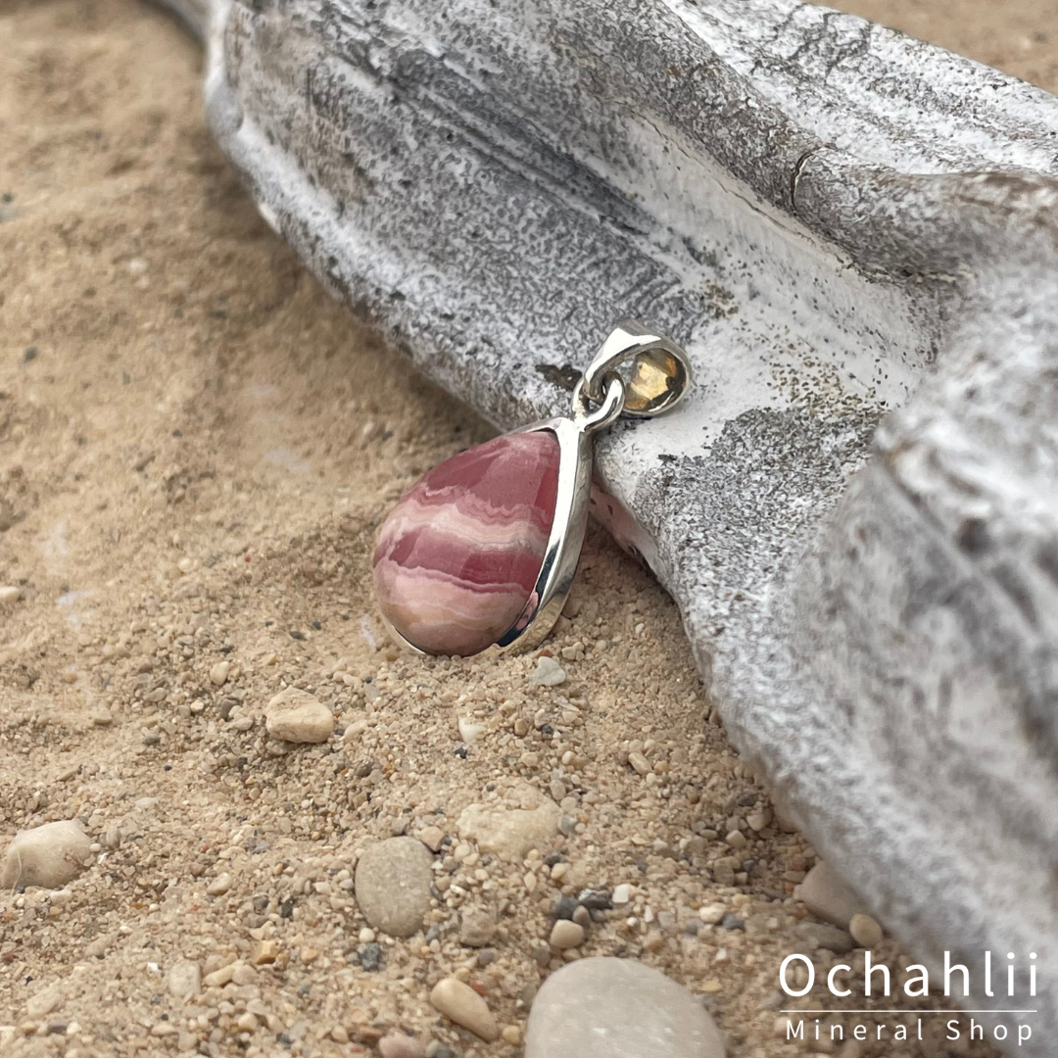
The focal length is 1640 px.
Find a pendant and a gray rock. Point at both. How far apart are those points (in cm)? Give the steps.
Pendant: at (514, 514), depth ≈ 12.9 cm
Gray rock: at (395, 885), depth ≈ 11.2 cm
Difference in the image plane ≈ 2.7 cm
Depth difference = 12.9 − 11.2 = 1.7 cm
Straight-line distance = √(difference in the image plane² + depth difference²) = √(2.7² + 1.7²) = 3.2 cm
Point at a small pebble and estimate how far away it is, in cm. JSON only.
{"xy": [511, 827], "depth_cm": 11.4}
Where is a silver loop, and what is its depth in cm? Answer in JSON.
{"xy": [647, 370], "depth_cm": 13.1}
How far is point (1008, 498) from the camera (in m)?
0.10
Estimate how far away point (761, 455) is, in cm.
12.4
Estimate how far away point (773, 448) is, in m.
0.12
